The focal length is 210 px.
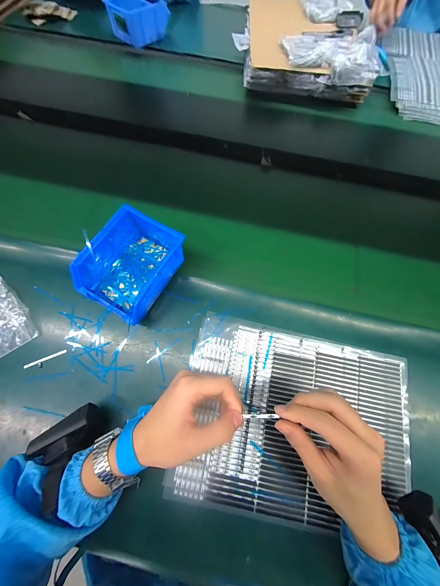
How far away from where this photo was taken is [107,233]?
0.973 ft

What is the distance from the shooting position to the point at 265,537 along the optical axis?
256mm

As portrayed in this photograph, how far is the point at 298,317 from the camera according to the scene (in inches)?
13.30

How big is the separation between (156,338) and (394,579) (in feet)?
1.13

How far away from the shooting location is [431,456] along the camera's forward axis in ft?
0.93

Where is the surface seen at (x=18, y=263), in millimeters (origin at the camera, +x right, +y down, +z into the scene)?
(-331, -48, 346)

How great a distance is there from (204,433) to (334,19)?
1028 millimetres

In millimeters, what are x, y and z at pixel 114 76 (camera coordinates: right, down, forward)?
(-337, -694, 673)

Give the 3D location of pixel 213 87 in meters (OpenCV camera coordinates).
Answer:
(-0.020, -0.611, 0.625)

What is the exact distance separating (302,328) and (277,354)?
0.202 feet

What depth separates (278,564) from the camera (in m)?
0.25

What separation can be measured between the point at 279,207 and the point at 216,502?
0.57 m

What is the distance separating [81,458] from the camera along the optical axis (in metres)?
0.23

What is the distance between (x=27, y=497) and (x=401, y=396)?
46.7cm

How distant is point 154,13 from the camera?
557 mm

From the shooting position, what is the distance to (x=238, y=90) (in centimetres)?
61.2

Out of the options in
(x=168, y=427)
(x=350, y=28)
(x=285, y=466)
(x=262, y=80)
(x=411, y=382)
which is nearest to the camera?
(x=168, y=427)

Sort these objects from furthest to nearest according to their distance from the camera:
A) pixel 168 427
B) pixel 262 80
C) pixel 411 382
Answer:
pixel 262 80, pixel 411 382, pixel 168 427

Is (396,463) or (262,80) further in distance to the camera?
(262,80)

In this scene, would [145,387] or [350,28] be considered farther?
[350,28]

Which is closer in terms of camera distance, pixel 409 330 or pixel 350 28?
pixel 409 330

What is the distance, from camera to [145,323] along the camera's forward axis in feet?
1.08

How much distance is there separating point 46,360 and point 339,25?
1.05 m
